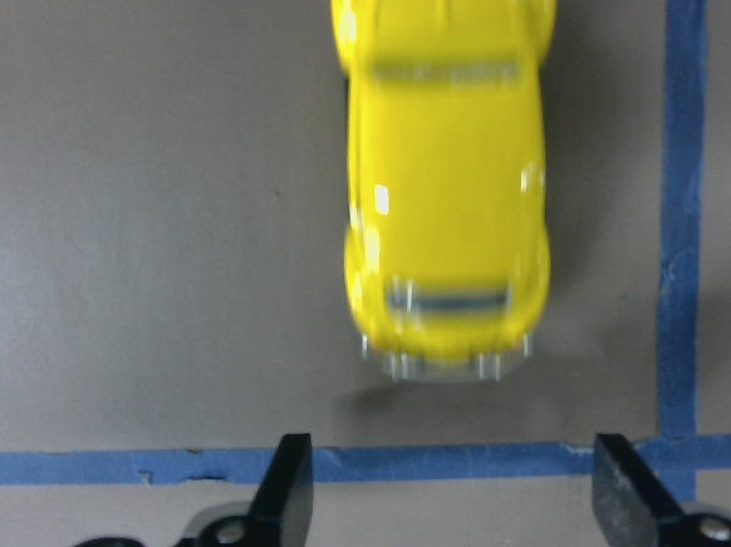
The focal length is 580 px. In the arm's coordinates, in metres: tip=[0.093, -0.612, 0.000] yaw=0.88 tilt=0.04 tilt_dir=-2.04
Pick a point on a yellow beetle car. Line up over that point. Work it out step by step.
Yellow beetle car: pixel (442, 28)
Where the gripper would land: (450, 452)
Offset right in the image ≈ 0.000 m
Offset up in the image ≈ 0.107 m
Image right, in the arm's axes = (cos(yaw), sin(yaw)) = (cos(0.88), sin(0.88)) = (0.637, 0.771)
Image up, in the arm's axes = (-sin(yaw), cos(yaw)) = (-0.771, 0.637)
Move = offset right × image right + offset up × image up = 0.000 × (0.637, 0.771) + 0.107 × (-0.771, 0.637) = (-0.082, 0.068) m
New position = tip + move = (0.093, -0.612) + (-0.082, 0.068) = (0.011, -0.544) m
Length of the move = √((-0.082)² + 0.068²) = 0.107 m
Lined up to begin with (within 0.02 m)? 0.107 ≥ 0.02, so no
